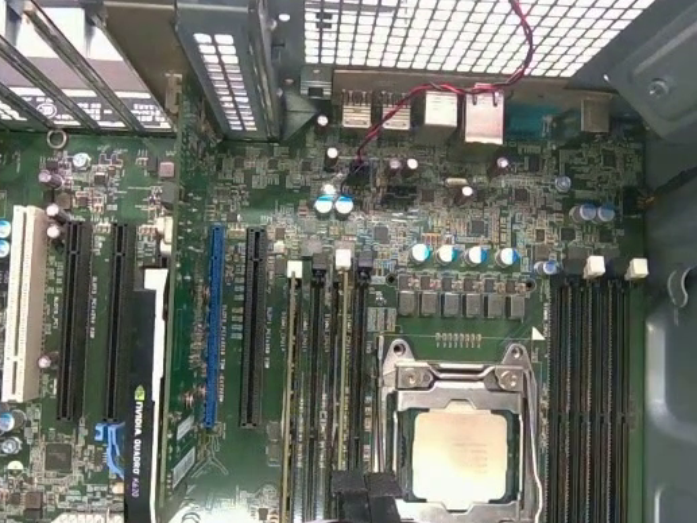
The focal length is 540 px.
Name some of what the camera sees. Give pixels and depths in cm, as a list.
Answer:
- socket (461,452): 24.0 cm

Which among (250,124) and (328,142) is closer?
(250,124)

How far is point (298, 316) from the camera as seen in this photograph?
0.246 meters

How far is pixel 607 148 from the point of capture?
269 mm

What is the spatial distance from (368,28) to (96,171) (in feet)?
0.470

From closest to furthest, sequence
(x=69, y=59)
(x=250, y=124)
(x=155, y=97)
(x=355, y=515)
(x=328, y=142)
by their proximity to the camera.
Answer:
(x=355, y=515) → (x=69, y=59) → (x=155, y=97) → (x=250, y=124) → (x=328, y=142)

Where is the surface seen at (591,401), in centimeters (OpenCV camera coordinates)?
(11.6, 6.7, 25.4)

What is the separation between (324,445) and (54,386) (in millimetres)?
127

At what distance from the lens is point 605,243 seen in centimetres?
26.3

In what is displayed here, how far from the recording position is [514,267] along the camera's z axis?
25.8cm

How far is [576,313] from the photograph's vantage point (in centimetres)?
25.4

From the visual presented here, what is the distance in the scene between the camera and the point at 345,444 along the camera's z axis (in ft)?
0.794

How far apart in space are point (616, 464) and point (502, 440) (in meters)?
0.058

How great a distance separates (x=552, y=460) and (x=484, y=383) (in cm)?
4.8

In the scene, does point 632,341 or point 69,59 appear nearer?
point 69,59

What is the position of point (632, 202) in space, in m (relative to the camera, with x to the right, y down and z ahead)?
(0.139, -0.028, 0.266)

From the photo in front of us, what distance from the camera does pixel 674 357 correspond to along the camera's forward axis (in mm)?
246

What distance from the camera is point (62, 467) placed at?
0.233m
